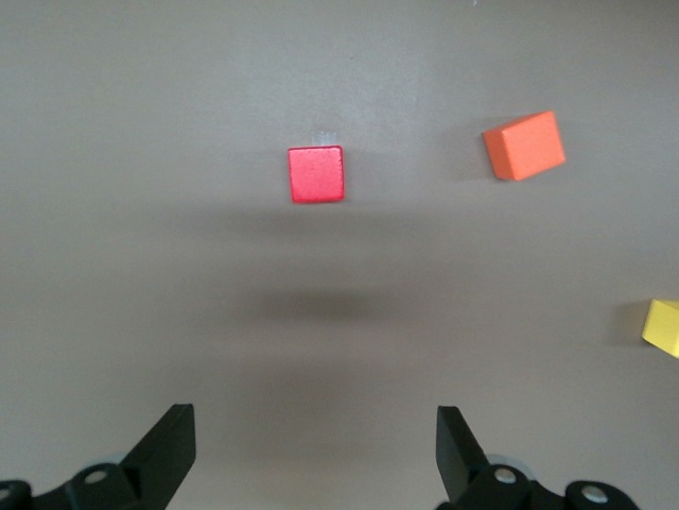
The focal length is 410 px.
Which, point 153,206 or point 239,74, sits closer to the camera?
point 239,74

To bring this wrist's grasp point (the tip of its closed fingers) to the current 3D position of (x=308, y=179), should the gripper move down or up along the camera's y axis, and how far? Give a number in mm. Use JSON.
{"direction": "up", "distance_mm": 136}

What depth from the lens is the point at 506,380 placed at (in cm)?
48.7

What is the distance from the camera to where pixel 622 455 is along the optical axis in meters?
0.522

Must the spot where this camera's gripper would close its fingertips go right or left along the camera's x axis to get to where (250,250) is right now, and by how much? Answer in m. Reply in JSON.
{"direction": "left", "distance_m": 0.087}

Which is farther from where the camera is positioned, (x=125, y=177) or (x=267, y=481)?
(x=267, y=481)

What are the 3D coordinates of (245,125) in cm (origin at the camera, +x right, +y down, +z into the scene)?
(-9.5, -13.1, 40.3)

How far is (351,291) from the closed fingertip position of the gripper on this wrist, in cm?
28.9

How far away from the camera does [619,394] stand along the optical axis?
49.9 centimetres

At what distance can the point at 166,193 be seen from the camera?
0.416m

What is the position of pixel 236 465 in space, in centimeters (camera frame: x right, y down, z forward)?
(-13.1, 25.3, 50.1)

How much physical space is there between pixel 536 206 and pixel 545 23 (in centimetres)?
17.6

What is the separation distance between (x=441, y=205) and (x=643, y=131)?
22.1cm

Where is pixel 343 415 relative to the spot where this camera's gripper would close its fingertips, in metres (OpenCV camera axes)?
(0.011, 0.124, 0.325)

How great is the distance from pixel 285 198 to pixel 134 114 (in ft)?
0.543

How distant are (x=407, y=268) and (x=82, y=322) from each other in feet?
1.183

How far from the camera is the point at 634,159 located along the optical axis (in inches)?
16.85

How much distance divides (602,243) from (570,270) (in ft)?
0.144

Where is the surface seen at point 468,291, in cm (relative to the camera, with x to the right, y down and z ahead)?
(14.0, 3.6, 45.7)

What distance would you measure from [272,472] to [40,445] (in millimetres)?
274

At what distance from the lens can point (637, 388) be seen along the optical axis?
0.498 metres

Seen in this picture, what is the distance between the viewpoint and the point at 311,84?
1.299ft

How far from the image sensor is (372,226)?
1.424 feet

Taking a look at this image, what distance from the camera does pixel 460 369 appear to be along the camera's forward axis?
0.481 metres

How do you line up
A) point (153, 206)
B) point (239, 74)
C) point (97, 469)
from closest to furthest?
point (97, 469), point (239, 74), point (153, 206)

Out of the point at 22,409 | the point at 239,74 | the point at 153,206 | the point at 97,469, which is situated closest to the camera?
the point at 97,469

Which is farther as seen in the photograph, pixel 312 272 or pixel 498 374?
pixel 498 374
